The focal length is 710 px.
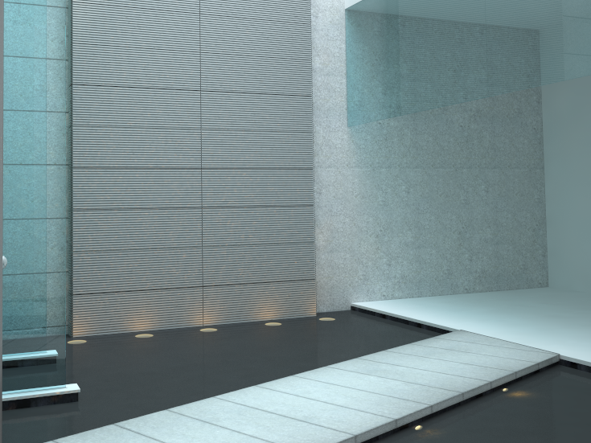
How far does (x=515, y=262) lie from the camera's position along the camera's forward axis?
721 centimetres

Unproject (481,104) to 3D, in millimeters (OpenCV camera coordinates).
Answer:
(1835, -1160, 7020)

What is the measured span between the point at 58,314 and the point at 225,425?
1134 mm

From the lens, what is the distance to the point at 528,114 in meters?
7.27

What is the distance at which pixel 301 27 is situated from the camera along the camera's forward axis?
19.6ft

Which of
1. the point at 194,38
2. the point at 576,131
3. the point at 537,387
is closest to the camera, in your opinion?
the point at 537,387

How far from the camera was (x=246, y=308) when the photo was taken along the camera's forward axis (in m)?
5.81

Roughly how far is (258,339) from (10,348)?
1984 mm

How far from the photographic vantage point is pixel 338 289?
6.37 m

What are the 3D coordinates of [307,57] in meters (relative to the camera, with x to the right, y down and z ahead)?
(0.10, -1.40, 6.00)

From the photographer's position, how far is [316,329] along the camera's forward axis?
18.0ft

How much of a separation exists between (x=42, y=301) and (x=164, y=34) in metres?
2.70

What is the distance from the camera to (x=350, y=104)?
6.33 meters

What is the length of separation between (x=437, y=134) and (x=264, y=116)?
1.89 m

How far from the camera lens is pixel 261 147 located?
230 inches

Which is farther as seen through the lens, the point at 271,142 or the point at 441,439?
the point at 271,142

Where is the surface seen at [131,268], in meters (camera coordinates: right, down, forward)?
(-1.24, 0.36, 5.41)

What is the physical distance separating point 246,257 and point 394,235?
1.55 meters

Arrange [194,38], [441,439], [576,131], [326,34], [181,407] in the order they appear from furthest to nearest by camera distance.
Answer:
[576,131] > [326,34] > [194,38] > [181,407] > [441,439]

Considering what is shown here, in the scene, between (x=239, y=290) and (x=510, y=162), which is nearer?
(x=239, y=290)

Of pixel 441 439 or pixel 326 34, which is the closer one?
pixel 441 439

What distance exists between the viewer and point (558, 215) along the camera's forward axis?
7.23 metres

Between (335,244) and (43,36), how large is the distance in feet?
11.4
